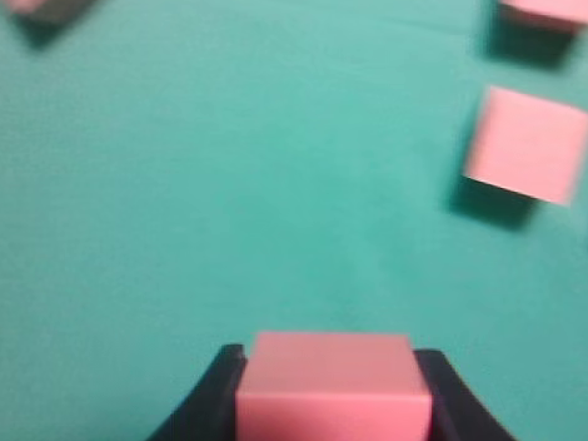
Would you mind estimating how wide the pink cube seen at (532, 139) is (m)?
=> 0.034
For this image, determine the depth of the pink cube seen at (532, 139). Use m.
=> 0.200
